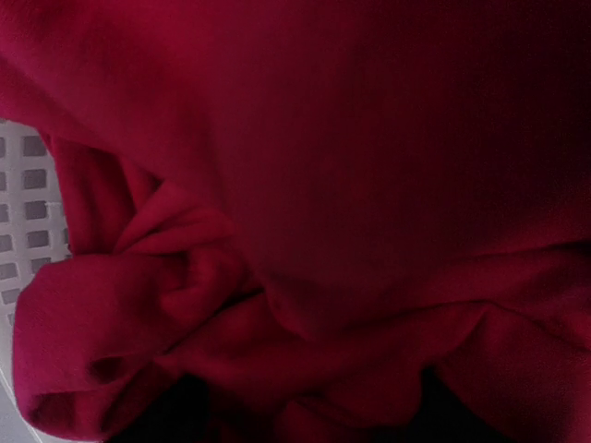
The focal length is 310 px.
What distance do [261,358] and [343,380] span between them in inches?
0.95

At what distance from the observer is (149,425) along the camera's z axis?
6.0 centimetres

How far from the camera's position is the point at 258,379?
0.078m

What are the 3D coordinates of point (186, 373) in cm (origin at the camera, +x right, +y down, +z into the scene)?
(-3.3, 4.2, 7.8)

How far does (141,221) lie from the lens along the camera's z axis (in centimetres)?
7.8

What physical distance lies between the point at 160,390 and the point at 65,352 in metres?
0.031

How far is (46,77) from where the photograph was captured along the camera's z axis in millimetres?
61

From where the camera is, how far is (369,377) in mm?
81

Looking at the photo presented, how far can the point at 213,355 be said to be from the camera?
0.246ft

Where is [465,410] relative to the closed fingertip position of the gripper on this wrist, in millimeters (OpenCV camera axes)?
(41, -7, -31)

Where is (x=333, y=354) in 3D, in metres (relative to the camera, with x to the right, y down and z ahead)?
(0.009, 0.035, 0.081)

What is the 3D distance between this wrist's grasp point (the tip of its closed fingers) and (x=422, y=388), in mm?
38

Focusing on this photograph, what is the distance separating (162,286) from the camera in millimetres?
72

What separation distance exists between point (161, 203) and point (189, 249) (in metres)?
0.015

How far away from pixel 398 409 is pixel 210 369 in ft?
0.179

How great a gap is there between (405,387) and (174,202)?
3.29 inches

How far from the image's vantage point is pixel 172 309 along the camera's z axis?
0.236 ft

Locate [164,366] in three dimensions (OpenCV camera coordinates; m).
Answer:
(-0.039, 0.040, 0.077)

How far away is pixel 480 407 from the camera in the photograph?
0.069 metres

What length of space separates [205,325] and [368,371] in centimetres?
4.7
